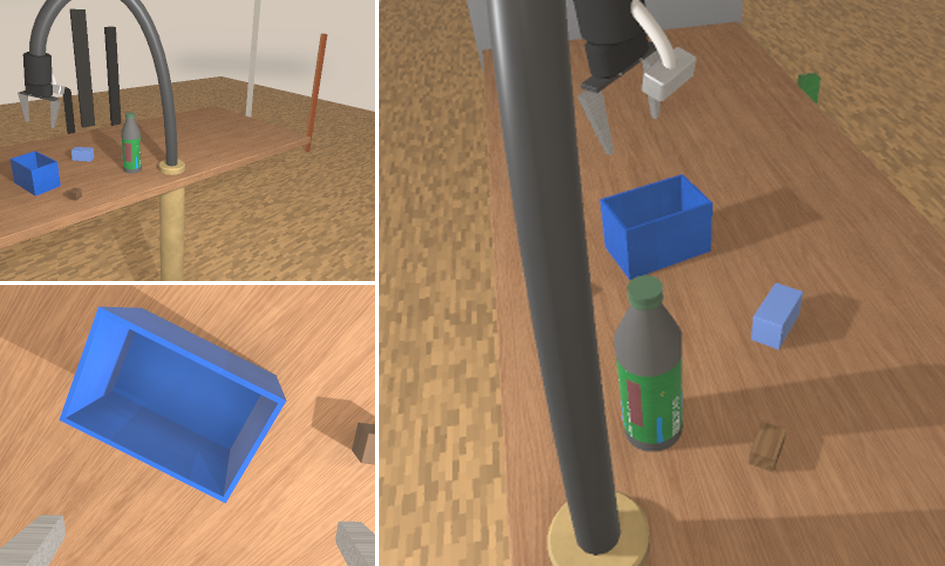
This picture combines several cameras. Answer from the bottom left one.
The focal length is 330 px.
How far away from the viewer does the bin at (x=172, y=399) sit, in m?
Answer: 0.288
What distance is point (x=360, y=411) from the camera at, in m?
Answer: 0.264
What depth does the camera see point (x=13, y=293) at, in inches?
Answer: 11.3
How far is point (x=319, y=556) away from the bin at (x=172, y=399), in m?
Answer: 0.208
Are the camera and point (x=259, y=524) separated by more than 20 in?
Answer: Nope.
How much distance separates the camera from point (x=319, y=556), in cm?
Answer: 31.8
